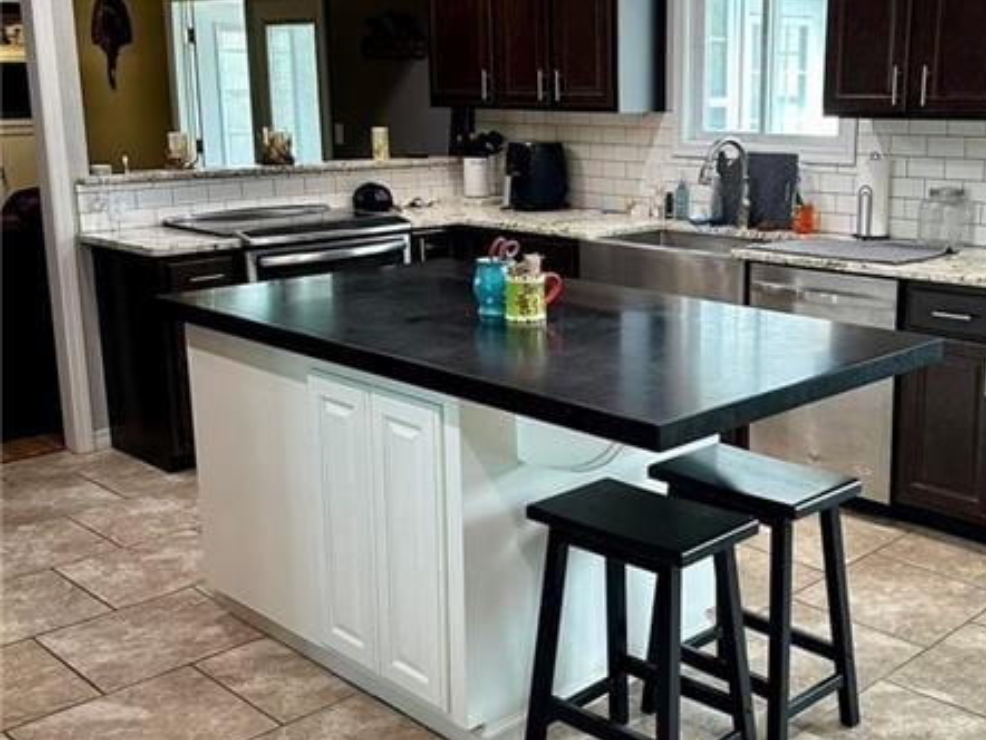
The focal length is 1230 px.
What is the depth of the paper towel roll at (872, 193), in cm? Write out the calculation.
Opposite edges: (874, 147), (871, 239)
Actual size ≈ 35.9 cm
Size in pixels = √((874 − 871)² + (239 − 147)²) = 92 px
Depth = focal length × actual size / size in pixels = 1230 × 35.9 / 92 = 480.0 cm
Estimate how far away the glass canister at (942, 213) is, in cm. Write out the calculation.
Opposite edges: (946, 182), (946, 251)
Actual size ≈ 26.0 cm
Size in pixels = 251 − 182 = 69 px
Depth = focal length × actual size / size in pixels = 1230 × 26.0 / 69 = 463.5 cm
